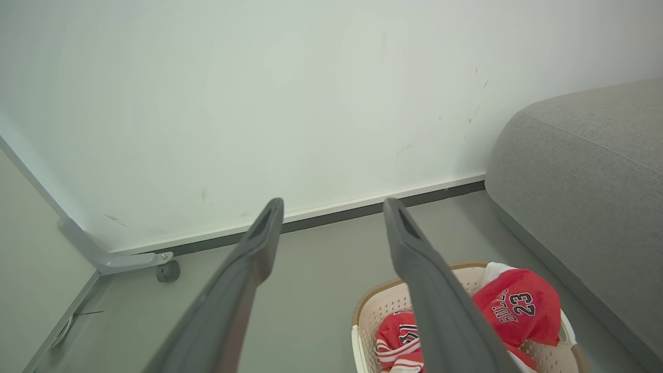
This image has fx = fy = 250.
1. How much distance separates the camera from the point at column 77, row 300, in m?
0.581 m.
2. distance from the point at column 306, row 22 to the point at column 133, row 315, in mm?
814 mm.
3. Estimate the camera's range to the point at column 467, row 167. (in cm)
76.1 cm.
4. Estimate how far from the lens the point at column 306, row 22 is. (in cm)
50.4 cm.
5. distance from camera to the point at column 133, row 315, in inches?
24.3 in.
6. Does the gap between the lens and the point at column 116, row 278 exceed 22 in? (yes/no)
Yes.
